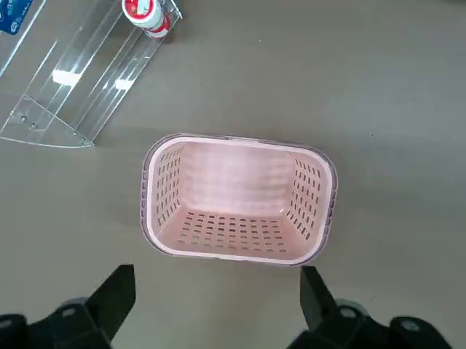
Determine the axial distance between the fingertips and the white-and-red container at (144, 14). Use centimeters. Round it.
That'd be 30 cm.
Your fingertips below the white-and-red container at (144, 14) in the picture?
Yes.
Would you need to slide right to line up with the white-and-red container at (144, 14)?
No.
